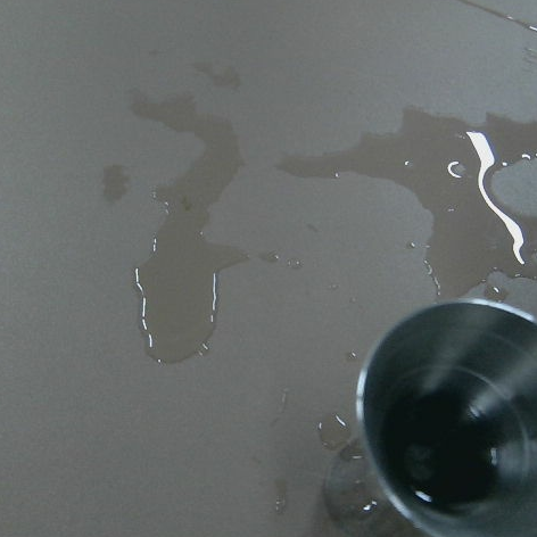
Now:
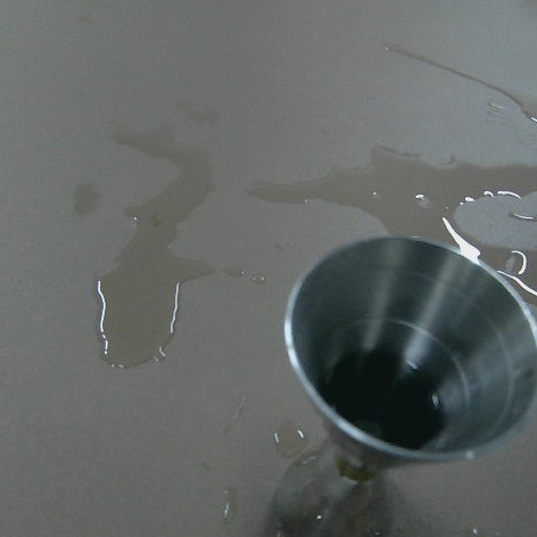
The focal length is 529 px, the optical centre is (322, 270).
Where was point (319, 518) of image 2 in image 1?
[365, 510]
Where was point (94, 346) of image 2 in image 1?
[139, 341]
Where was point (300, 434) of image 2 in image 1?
[343, 423]
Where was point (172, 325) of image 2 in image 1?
[212, 317]
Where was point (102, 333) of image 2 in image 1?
[145, 328]
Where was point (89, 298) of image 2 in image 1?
[129, 291]
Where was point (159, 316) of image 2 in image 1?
[199, 308]
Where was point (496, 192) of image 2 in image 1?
[534, 155]
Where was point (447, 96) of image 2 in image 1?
[482, 41]
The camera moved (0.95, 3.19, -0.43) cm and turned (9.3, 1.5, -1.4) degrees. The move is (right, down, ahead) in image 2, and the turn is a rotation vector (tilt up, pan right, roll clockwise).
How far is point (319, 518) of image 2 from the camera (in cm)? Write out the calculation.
Match in image 1: (365, 510)
Lens distortion: small
Corrected for the turn = (365, 510) rotated by (-9.3, -1.5, 1.4) degrees = (347, 623)
Disparity in y = 623 - 518 = 105 px
Pixels from centre = 623 - 270 = 353 px
Depth = (focal length × move down - pixels from centre × move ahead) / disparity = (529 × 3.19 - 353 × (-0.43)) / 105 = (1687.51 - (-151.79)) / 105 = 1839.3 / 105 = 17.5 cm
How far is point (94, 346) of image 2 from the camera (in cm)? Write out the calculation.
Match in image 1: (139, 341)
Lens distortion: small
Corrected for the turn = (139, 341) rotated by (-9.3, -1.5, 1.4) degrees = (114, 427)
Disparity in y = 427 - 346 = 81 px
Pixels from centre = 427 - 270 = 157 px
Depth = (focal length × move down - pixels from centre × move ahead) / disparity = (529 × 3.19 - 157 × (-0.43)) / 81 = (1687.51 - (-67.51)) / 81 = 1755.02 / 81 = 21.7 cm
